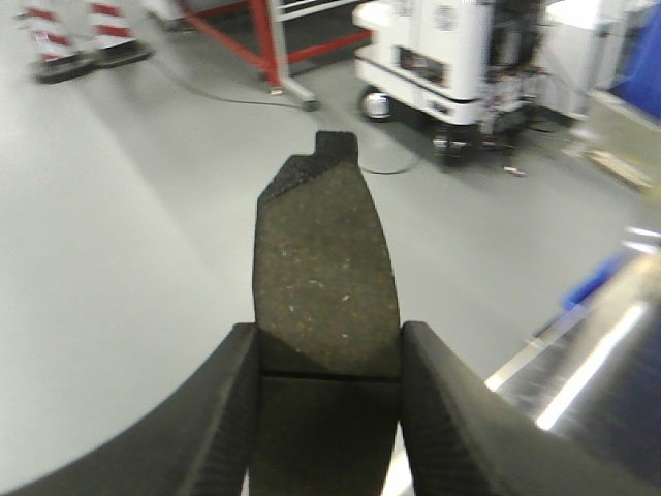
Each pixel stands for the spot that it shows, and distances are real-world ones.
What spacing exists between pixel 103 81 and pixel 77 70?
20.5 cm

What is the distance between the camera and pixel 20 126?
2702 millimetres

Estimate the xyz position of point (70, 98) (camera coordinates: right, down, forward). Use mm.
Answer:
(-1483, -762, 2935)

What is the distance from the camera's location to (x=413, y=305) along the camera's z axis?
163.3 cm

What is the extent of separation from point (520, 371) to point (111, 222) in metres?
1.864

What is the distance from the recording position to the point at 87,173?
2.318 metres

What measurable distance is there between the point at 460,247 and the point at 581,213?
0.496 metres

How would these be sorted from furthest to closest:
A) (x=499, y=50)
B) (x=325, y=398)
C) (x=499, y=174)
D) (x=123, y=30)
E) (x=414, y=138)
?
(x=123, y=30)
(x=414, y=138)
(x=499, y=174)
(x=499, y=50)
(x=325, y=398)

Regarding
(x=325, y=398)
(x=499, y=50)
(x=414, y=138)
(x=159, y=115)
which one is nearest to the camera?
(x=325, y=398)

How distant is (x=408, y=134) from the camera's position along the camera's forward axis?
2422 mm

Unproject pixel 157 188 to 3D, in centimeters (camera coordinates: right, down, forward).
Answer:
(-74.2, -18.6, 219.7)

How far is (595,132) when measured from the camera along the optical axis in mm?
718

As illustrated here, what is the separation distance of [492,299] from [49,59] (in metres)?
2.950

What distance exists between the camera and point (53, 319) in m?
1.653

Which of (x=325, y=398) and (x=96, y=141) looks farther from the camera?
(x=96, y=141)

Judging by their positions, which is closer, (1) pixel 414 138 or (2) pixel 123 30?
(1) pixel 414 138

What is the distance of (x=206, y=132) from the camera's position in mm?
2549

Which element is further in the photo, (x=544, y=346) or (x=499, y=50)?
(x=499, y=50)

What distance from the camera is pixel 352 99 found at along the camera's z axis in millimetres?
2732

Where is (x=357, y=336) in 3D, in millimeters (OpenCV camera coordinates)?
(6, 23, 114)

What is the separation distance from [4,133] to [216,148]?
1167mm

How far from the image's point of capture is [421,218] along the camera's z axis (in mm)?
1959

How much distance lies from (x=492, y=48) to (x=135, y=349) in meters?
1.624
